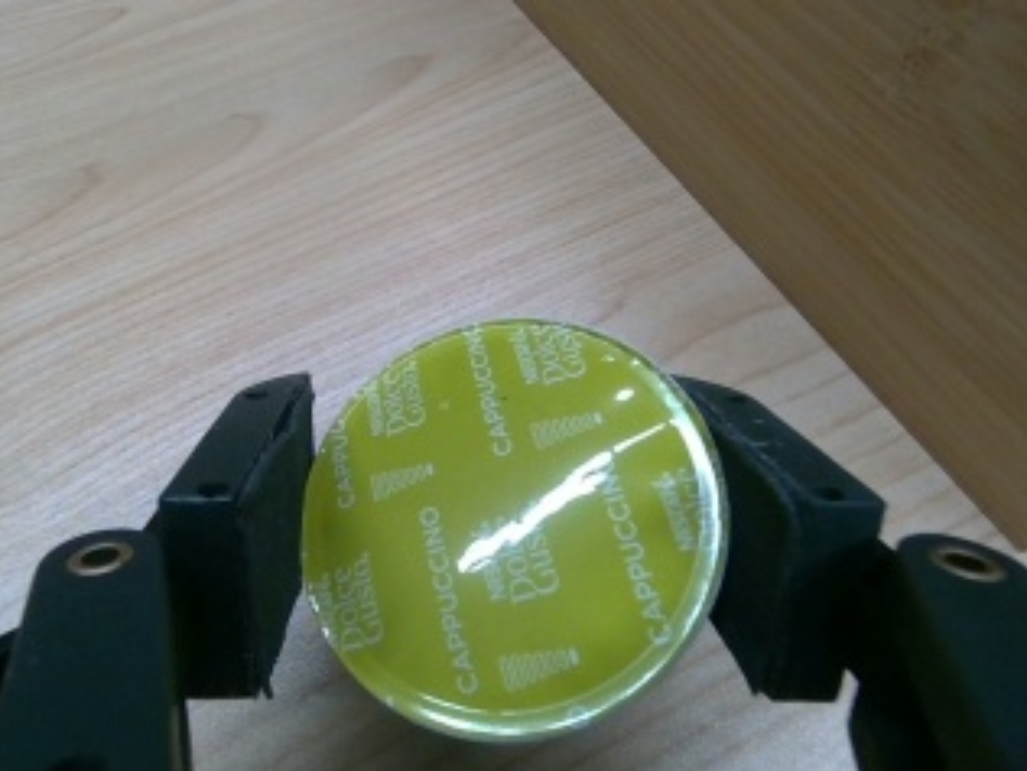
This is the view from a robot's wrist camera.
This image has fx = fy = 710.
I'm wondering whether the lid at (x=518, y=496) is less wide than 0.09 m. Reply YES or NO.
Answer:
YES
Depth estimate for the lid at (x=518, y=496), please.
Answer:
Close to 7.4 cm.
